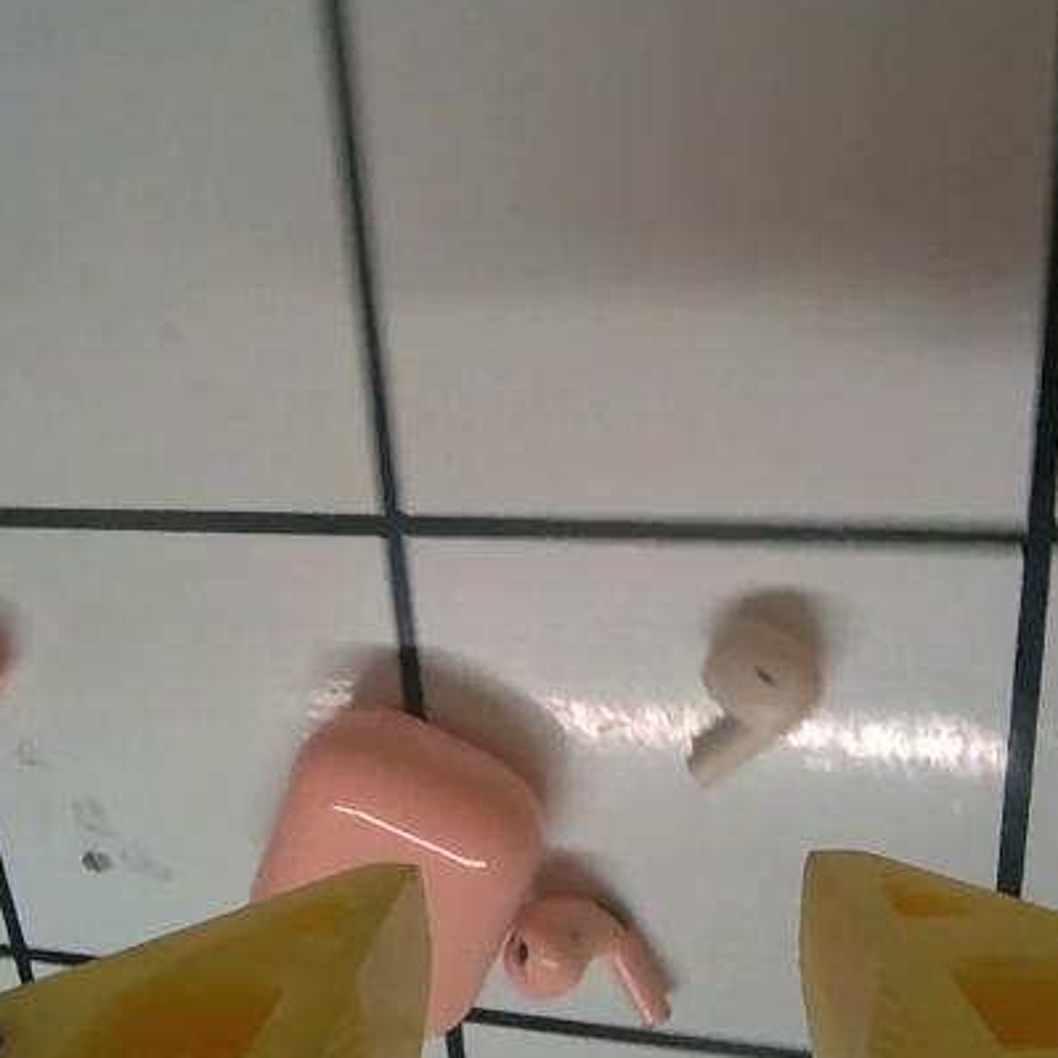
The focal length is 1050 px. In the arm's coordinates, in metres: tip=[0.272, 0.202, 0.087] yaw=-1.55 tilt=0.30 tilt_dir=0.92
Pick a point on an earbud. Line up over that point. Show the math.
Earbud: pixel (563, 934)
Spot straight below the gripper: (722, 614)
Error right in the picture ≈ -0.025 m
Error up in the picture ≈ -0.056 m
Picture right, in the arm's axes = (cos(yaw), sin(yaw)) = (cos(-1.55), sin(-1.55)) = (0.021, -1.000)
Picture up, in the arm's axes = (-sin(yaw), cos(yaw)) = (1.000, 0.021)
Move = error right * picture right + error up * picture up = -0.025 * (0.021, -1.000) + (-0.056) * (1.000, 0.021) = (-0.057, 0.024) m
New position = tip + move = (0.272, 0.202) + (-0.057, 0.024) = (0.215, 0.226) m
Distance to move = sqrt((-0.057)^2 + 0.024^2) = 0.062 m
Lined up before the move (within 0.02 m)? 0.062 >= 0.02, so no
